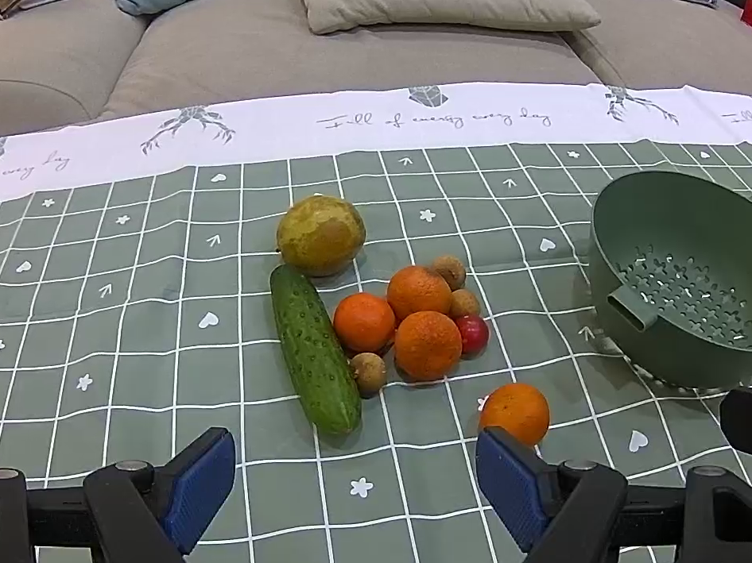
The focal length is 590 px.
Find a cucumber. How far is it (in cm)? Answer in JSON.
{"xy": [313, 360], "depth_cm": 37.6}
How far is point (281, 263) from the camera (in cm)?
48.9
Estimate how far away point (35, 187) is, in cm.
58.7
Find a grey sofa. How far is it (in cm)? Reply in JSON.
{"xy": [354, 44], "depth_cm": 79.4}
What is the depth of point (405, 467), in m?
0.36
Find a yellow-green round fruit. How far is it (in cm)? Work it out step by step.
Position in the image: (319, 233)
Edge pixels: (296, 268), (345, 201)
Size in the image = √((345 − 296)² + (268 − 201)²) = 83 px
Real size ≈ 6.4 cm
Distance from the camera = focal length × real size / size in the image = 590 × 6.4 / 83 = 45.5 cm
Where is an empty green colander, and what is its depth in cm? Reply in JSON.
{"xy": [703, 276], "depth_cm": 46.5}
